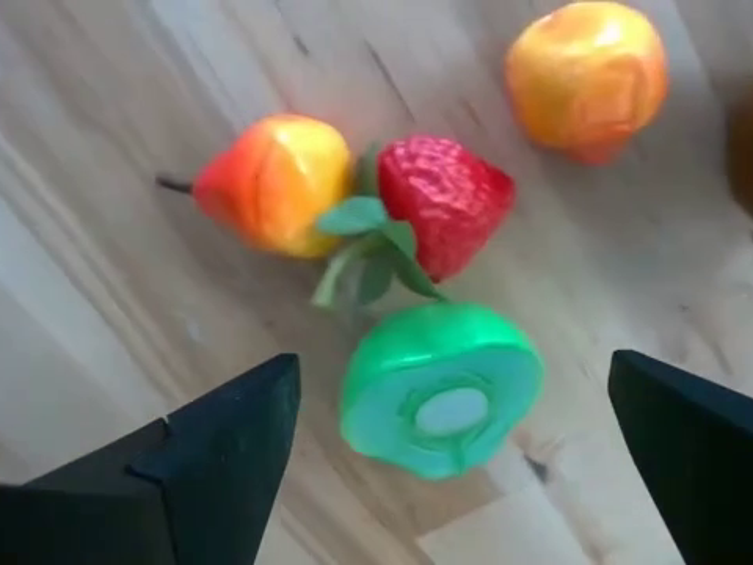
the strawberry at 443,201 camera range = 10.0 cm
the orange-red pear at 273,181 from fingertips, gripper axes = Left by 3.8 cm, up by 3.9 cm, forward by 0.3 cm
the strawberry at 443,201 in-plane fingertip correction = Left by 0.5 cm, up by 3.5 cm
